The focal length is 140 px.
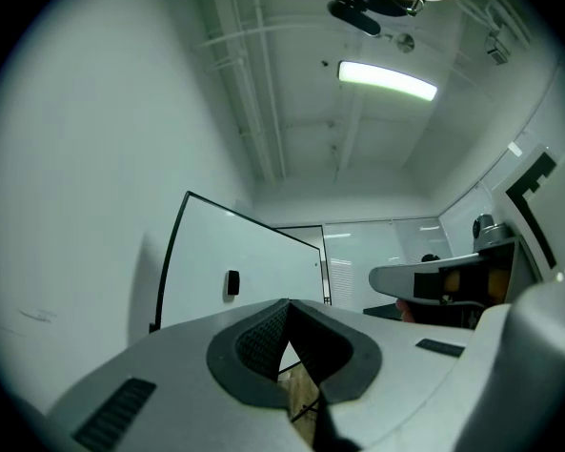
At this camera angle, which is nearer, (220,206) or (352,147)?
(220,206)

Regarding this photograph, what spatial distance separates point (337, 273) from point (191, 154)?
2280 mm

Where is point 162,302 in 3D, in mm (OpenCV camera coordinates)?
(-434, 273, 393)

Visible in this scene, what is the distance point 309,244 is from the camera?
1257 mm

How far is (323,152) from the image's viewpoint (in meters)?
2.420

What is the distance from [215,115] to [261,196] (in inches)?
64.24

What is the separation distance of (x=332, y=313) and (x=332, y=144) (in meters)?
2.785

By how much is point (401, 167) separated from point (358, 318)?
385.6 centimetres

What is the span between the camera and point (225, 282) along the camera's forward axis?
60.9 cm

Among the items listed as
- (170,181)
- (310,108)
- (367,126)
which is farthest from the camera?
(367,126)

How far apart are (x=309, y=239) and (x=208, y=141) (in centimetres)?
193.7

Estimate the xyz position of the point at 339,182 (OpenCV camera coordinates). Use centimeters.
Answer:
(110.9, -85.2, 263.0)

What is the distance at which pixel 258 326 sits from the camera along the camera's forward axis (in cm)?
6.9

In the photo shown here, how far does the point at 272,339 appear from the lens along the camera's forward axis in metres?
0.079

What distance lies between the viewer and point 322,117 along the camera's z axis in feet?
6.056

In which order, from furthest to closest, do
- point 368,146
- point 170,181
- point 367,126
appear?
1. point 368,146
2. point 367,126
3. point 170,181

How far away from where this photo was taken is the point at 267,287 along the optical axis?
2.538 ft

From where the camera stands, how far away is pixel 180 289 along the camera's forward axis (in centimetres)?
46.0

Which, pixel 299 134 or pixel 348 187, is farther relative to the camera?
pixel 348 187

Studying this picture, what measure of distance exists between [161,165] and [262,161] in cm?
180.3

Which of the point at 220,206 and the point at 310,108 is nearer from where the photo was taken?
the point at 220,206

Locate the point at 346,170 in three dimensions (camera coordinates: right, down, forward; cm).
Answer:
(131.0, -116.0, 271.7)

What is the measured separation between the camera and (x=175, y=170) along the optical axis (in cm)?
82.2
